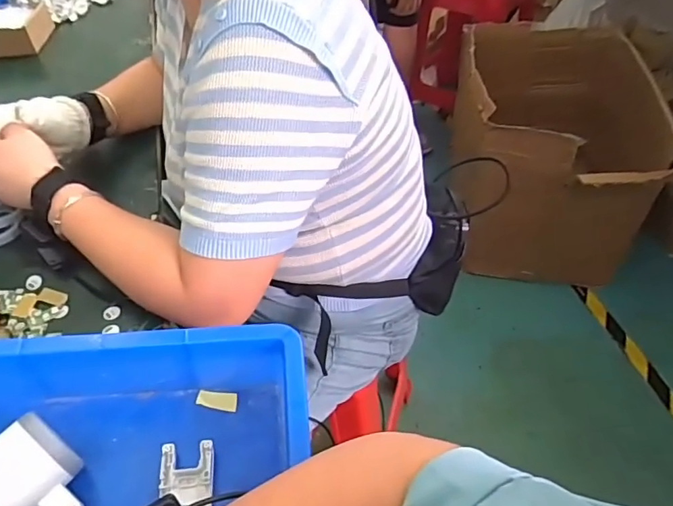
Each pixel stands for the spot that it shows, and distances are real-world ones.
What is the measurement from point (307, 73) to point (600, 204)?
1023 mm

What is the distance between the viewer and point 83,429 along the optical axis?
16.06 inches

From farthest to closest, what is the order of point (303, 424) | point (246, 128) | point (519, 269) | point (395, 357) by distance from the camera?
point (519, 269), point (395, 357), point (246, 128), point (303, 424)

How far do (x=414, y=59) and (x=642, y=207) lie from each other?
94.9 cm

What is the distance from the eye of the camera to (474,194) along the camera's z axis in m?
1.187

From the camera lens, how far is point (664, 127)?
1.094m

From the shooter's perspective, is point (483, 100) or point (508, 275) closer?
point (483, 100)

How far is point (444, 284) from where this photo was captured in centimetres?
71.8

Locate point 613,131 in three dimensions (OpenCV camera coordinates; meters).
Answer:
(0.677, -0.296, 1.276)

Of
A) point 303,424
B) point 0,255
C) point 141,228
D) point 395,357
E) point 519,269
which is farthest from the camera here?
point 519,269

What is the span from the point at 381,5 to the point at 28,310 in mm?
1428

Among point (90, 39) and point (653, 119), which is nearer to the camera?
point (90, 39)

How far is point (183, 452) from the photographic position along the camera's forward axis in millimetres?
402

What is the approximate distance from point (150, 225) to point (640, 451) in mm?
1288

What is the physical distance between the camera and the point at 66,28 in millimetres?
1009

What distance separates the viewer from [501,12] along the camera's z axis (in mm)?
1616

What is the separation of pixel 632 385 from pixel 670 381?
0.205 meters

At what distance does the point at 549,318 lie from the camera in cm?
141.9

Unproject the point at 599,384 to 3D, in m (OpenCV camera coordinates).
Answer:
(0.678, 0.340, 1.335)

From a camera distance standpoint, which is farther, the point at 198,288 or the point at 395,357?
the point at 395,357

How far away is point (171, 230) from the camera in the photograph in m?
0.501

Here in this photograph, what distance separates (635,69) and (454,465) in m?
1.235

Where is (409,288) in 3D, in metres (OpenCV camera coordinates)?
(0.096, 0.048, 0.679)
